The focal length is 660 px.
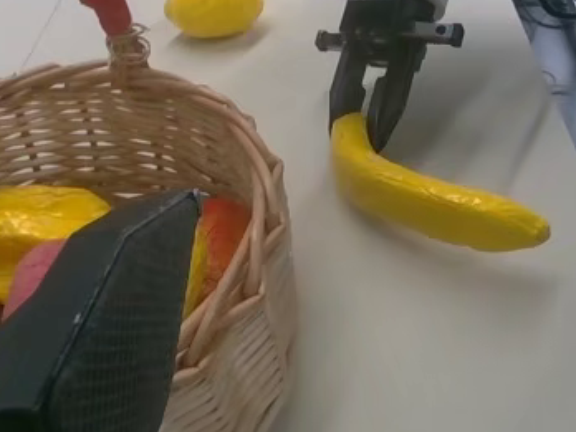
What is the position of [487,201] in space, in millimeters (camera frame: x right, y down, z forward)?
(98, -7, 316)

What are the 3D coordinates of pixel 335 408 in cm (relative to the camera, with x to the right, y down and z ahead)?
(2.2, 8.7, 30.3)

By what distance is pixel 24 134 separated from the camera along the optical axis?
0.350 metres

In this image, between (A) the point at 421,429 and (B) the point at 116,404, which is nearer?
(B) the point at 116,404

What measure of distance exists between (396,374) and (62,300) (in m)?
0.262

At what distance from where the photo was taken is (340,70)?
39.9cm

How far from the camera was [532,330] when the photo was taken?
0.322 meters

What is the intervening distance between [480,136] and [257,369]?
24.4cm

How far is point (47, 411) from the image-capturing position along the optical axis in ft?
0.197

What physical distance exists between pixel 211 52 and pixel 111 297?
0.470m

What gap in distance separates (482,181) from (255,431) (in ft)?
0.690

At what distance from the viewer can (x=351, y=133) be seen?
0.385m

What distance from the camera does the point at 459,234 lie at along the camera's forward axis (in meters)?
0.330

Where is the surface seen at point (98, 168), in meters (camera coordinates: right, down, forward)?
(-0.103, -0.027, 0.367)

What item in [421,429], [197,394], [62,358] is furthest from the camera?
[421,429]

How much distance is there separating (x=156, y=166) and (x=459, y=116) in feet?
0.670

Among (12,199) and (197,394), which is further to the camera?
(12,199)

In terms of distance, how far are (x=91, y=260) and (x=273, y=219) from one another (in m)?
0.181

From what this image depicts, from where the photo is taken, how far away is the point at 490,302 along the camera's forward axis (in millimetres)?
334

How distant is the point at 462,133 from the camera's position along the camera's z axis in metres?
0.423

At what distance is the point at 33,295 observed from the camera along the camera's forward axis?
2.81 inches

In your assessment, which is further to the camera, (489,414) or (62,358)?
(489,414)

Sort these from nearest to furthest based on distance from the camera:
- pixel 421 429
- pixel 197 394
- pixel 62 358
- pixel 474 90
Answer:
pixel 62 358 → pixel 197 394 → pixel 421 429 → pixel 474 90
